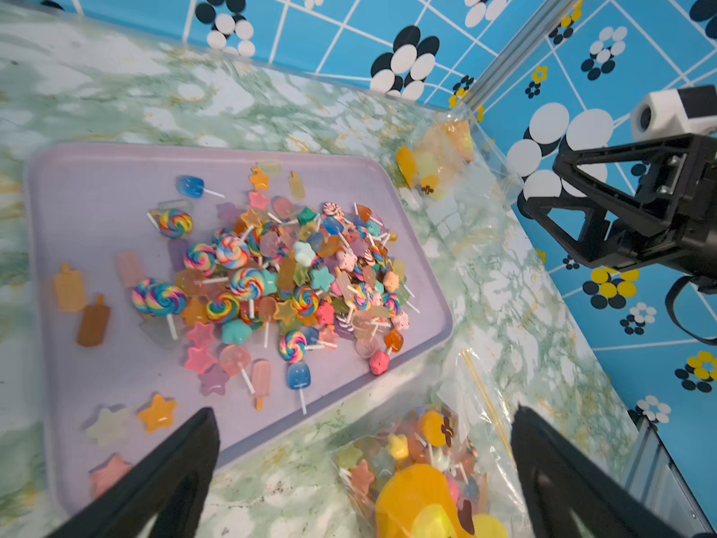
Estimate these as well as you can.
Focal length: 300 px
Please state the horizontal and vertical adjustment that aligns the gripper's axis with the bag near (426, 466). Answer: Right by 5.8 centimetres, down by 18.5 centimetres.
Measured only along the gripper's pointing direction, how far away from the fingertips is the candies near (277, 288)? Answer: ~17.2 centimetres.
